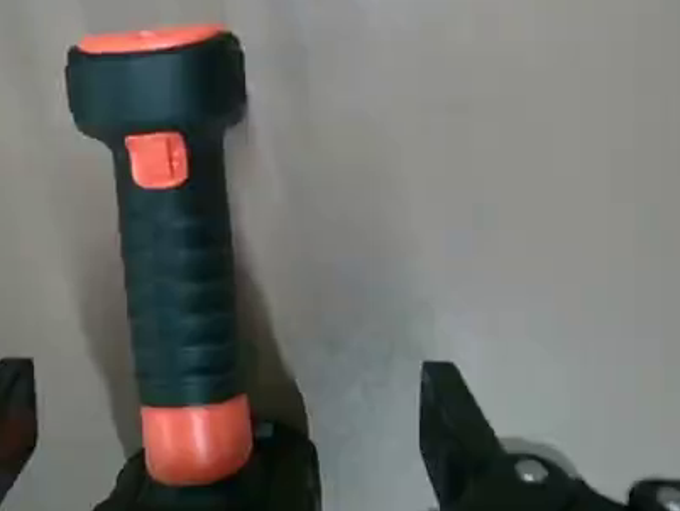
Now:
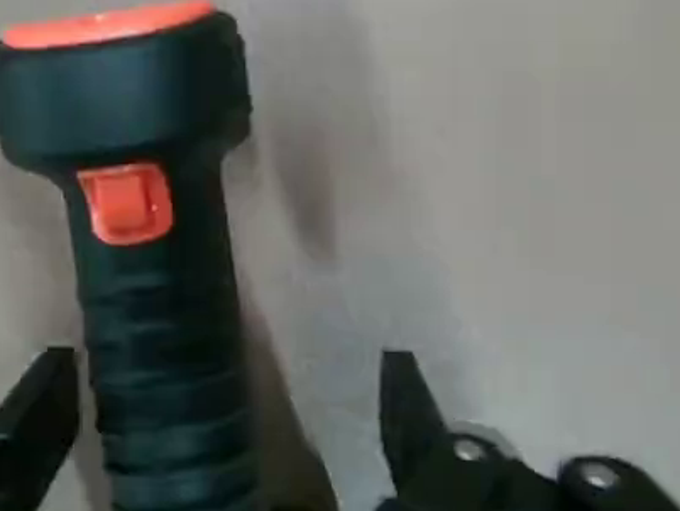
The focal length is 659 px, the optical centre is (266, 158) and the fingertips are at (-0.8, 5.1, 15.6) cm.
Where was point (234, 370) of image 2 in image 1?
[227, 288]
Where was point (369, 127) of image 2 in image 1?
[346, 116]
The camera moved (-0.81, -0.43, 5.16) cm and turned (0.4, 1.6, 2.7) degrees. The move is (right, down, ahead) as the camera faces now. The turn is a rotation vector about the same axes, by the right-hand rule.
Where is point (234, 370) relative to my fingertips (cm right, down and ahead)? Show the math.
Same point in image 1: (227, 288)
Lens distortion: small
With the camera's turn undone = (227, 288) rotated by (-0.4, -1.6, -2.7) degrees = (215, 295)
Parallax in y = 295 - 370 = -75 px
Pixels from centre = 295 - 158 = 137 px
Depth = (focal length * move down - pixels from centre * move ahead) / parallax = (659 * (-0.43) - 137 * 5.16) / (-75) = (-283.37 - 706.92) / (-75) = -990.29 / (-75) = 13.2 cm
Right of the camera = (x - centre x) * depth / focal length = (234 - 266) * 13.2 / 659 = -0.6 cm
Down from the camera = (y - centre y) * depth / focal length = (370 - 158) * 13.2 / 659 = 4.2 cm
Offset = (right, down, depth) - fingertips = (-0.6, 4.2, 13.2) - (-0.8, 5.1, 15.6) = (0.2, -0.9, -2.4) cm
Would the fingertips close on that exact spot? maybe
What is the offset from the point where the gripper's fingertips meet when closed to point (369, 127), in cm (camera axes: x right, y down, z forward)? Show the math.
Same point in image 1: (346, 116)
Lens distortion: small
With the camera's turn undone = (346, 116) rotated by (-0.4, -1.6, -2.7) degrees = (325, 117)
Parallax in x = 325 - 369 = -44 px
Pixels from centre = 325 - 266 = 59 px
Depth = (focal length * move right - pixels from centre * move ahead) / parallax = (659 * (-0.81) - 59 * 5.16) / (-44) = (-533.79 - 304.44) / (-44) = -838.23 / (-44) = 19.1 cm
Right of the camera = (x - centre x) * depth / focal length = (369 - 266) * 19.1 / 659 = 3.0 cm
Down from the camera = (y - centre y) * depth / focal length = (127 - 158) * 19.1 / 659 = -0.9 cm
Offset = (right, down, depth) - fingertips = (3.0, -0.9, 19.1) - (-0.8, 5.1, 15.6) = (3.8, -6.0, 3.5) cm
Would the fingertips close on that exact spot? no
